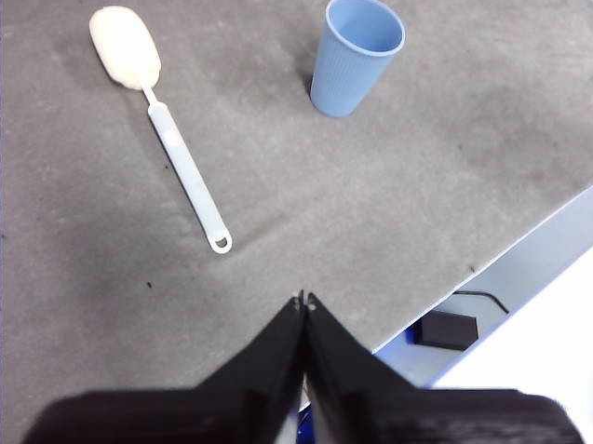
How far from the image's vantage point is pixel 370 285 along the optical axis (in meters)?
0.409

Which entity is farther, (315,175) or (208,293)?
(315,175)

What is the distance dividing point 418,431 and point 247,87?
475 mm

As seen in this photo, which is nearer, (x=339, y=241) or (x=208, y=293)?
(x=208, y=293)

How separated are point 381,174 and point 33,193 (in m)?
0.341

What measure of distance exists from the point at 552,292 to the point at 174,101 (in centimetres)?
45.2

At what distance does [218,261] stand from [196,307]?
0.046m

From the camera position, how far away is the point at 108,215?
0.381 metres

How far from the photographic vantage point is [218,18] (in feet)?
1.730

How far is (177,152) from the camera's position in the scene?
0.403m

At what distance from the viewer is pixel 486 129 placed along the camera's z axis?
0.547 m

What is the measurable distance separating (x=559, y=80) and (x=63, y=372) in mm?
729

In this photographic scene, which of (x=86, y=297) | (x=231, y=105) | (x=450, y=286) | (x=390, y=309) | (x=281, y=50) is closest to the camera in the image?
(x=86, y=297)

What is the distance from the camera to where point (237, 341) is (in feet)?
1.173

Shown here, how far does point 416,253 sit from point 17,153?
1.286 feet

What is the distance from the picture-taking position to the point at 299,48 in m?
0.535

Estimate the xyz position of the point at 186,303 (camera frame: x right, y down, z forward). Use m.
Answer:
(-0.093, 0.070, 0.361)

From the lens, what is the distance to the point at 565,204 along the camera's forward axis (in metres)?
0.519

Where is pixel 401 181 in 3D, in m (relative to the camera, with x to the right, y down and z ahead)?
(0.119, -0.046, 0.477)

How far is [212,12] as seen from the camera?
1.737 ft

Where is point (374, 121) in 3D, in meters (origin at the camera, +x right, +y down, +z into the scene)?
(0.094, -0.122, 0.509)

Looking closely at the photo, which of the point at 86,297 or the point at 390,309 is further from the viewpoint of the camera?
the point at 390,309

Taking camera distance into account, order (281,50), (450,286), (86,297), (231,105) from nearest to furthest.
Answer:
(86,297) < (450,286) < (231,105) < (281,50)
